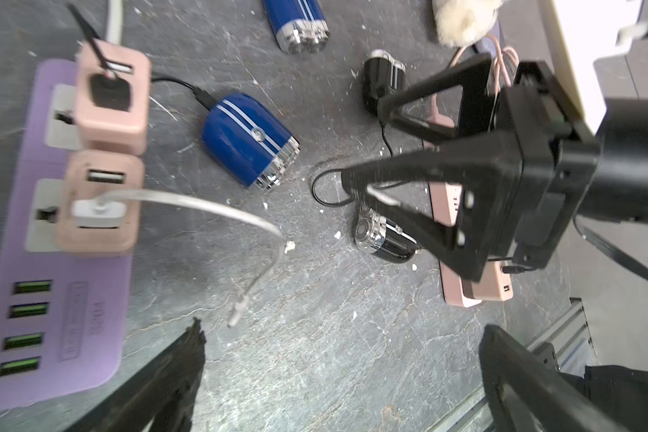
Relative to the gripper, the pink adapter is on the left.
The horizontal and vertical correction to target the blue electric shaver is 68 millimetres left and 25 millimetres up.
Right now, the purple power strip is 145 millimetres from the gripper tips.
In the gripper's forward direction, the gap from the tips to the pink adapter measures 58 millimetres.
